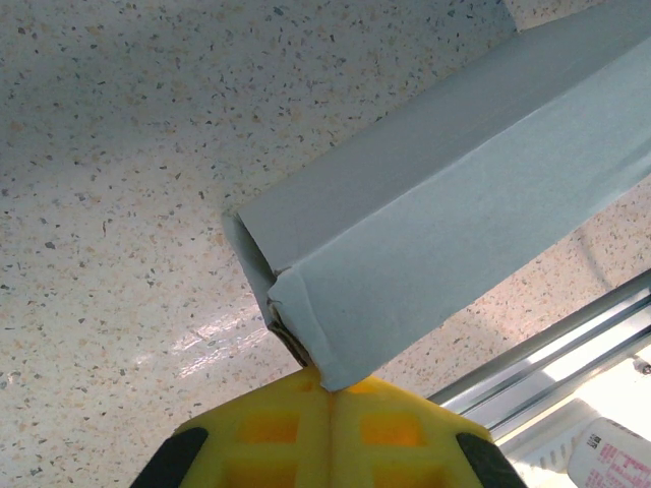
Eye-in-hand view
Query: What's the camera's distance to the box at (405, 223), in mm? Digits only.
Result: 82
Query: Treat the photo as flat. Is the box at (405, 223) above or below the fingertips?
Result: above
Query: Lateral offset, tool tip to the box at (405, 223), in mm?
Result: right: 15
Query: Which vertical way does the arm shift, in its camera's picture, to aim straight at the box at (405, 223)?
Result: up
